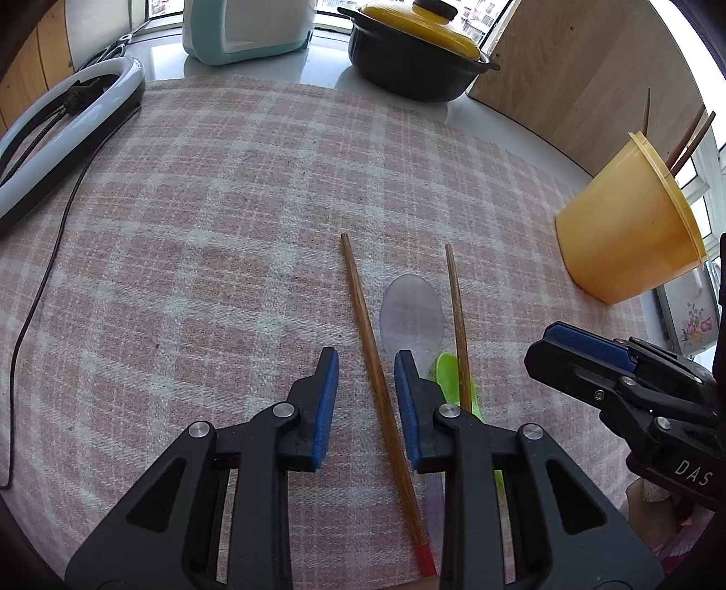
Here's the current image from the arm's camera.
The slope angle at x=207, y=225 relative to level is 0 deg.
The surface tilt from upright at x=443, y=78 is 17 deg.
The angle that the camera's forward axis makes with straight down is 27 deg.
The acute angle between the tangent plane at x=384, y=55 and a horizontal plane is 75 deg.
